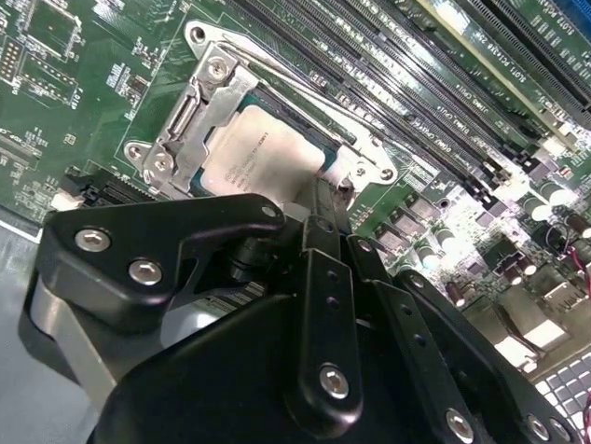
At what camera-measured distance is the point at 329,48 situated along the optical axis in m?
0.137

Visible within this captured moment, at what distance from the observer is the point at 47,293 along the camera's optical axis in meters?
0.071

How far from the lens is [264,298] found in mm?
89

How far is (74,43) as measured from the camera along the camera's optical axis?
138 millimetres

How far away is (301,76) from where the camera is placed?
14.2 cm

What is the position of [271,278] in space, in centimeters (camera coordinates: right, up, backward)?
(-0.7, -1.8, -11.7)

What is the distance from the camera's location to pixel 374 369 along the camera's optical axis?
8.2cm

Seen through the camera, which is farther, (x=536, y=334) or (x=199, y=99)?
(x=536, y=334)

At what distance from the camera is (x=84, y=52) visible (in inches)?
5.51

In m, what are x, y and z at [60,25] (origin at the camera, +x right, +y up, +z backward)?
(-0.088, 0.073, -0.135)

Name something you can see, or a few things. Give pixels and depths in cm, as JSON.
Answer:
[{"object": "cpu", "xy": [258, 152], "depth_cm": 15.2}]

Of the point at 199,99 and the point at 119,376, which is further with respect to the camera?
the point at 199,99

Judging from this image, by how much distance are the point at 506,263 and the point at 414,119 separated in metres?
0.085

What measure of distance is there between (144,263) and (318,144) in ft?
0.316

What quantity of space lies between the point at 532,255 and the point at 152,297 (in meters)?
0.188

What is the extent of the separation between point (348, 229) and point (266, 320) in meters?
0.067

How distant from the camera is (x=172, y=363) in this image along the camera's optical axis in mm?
63

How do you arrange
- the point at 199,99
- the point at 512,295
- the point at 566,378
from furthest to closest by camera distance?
1. the point at 512,295
2. the point at 566,378
3. the point at 199,99
